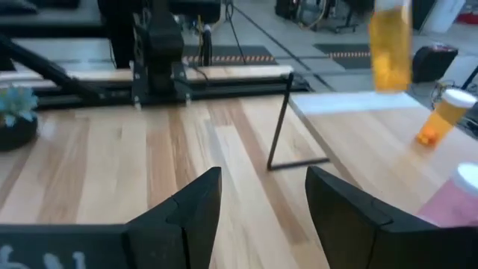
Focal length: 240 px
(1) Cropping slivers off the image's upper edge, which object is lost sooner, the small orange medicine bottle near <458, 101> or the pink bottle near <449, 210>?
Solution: the small orange medicine bottle
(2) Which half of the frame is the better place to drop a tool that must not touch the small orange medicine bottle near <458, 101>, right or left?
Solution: left
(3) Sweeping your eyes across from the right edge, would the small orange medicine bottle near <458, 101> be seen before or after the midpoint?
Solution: before
